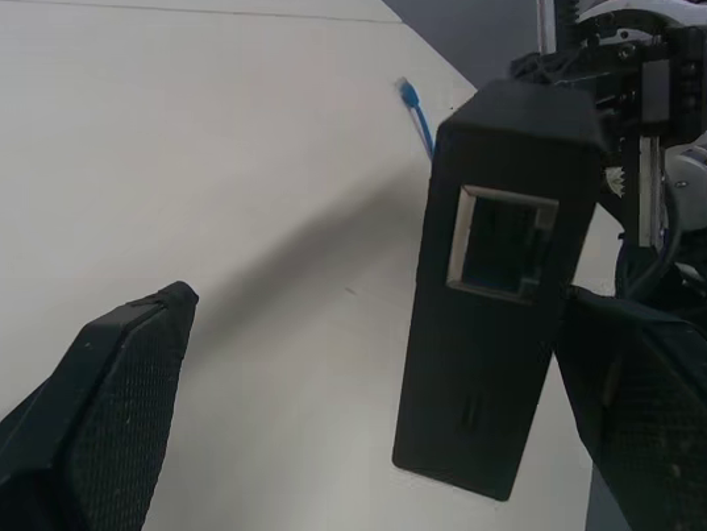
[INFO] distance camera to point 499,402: 9 cm
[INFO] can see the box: Yes
